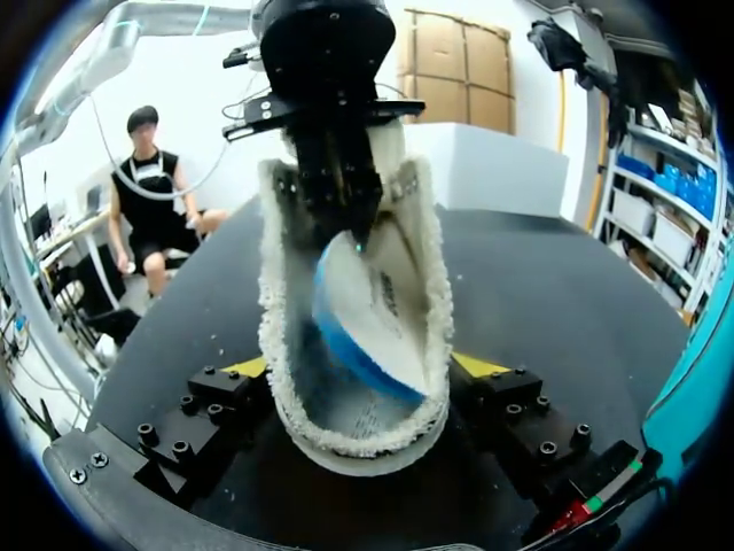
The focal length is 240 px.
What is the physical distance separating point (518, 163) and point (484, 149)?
0.08m

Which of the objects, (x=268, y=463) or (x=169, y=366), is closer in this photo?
(x=268, y=463)

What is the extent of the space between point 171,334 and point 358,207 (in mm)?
166

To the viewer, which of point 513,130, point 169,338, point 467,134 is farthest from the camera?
point 513,130

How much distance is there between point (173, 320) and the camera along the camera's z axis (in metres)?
0.15

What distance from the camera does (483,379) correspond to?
0.244 ft

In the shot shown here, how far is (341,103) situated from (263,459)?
19.8cm

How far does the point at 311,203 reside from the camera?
0.465 ft

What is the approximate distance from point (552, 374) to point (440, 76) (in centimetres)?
159.3

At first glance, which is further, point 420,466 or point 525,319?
point 525,319

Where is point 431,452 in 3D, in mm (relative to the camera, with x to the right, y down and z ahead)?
(29, 80, 83)

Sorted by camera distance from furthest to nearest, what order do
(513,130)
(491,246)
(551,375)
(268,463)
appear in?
(513,130)
(491,246)
(551,375)
(268,463)

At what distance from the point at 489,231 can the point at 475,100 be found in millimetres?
1418

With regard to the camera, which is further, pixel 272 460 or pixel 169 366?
pixel 169 366

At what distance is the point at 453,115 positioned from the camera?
1.19 metres

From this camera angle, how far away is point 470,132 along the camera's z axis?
0.993 ft

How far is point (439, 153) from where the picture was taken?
1.212 feet

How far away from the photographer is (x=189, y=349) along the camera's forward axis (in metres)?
0.12

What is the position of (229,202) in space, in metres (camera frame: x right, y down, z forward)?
(-0.974, -0.494, 1.487)

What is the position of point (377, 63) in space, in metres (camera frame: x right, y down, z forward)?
(0.006, -0.122, 0.104)

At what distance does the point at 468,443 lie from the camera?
8.4 cm

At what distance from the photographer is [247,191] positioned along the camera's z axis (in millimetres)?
1465

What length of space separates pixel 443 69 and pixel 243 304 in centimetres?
161.3
